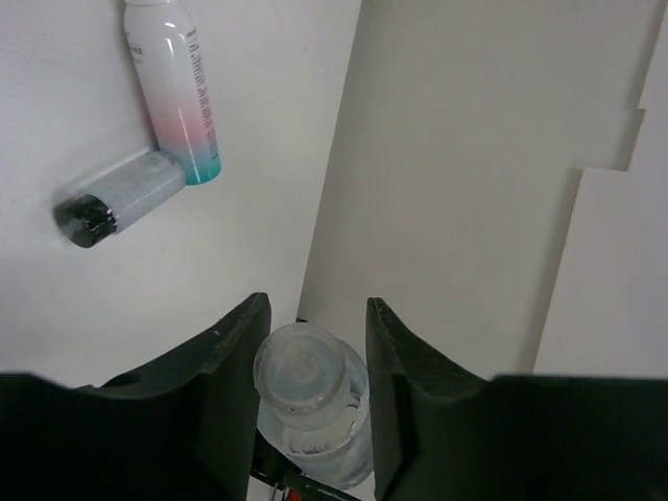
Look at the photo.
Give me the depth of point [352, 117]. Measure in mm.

771mm or so.

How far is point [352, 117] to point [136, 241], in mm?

Roughly 545mm in a straight line.

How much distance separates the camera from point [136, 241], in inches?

Approximately 13.0in.

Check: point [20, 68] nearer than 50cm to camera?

yes

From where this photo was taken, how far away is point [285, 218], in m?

I'd estimate 0.605m.

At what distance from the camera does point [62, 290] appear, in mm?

278mm or so.

